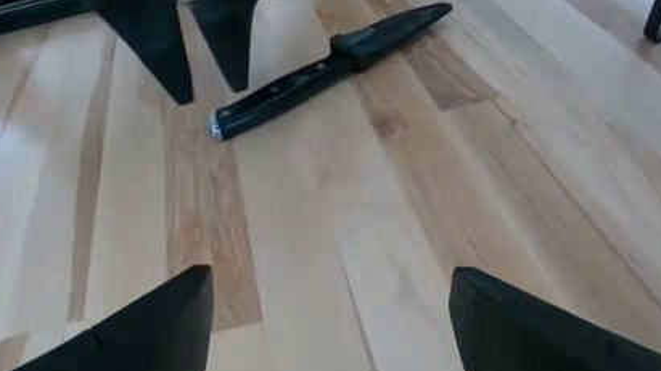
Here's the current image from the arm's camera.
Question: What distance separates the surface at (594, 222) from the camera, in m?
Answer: Approximately 0.261m.

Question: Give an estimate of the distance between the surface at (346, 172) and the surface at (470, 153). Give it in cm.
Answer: About 7.0cm, straight-line.

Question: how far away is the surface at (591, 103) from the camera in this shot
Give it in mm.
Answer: Somewhere near 323mm.

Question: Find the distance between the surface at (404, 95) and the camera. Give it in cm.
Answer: The camera is 35.0cm from the surface at (404, 95).

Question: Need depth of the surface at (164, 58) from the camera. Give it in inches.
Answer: 11.6in.

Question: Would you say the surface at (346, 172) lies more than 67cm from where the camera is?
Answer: No.

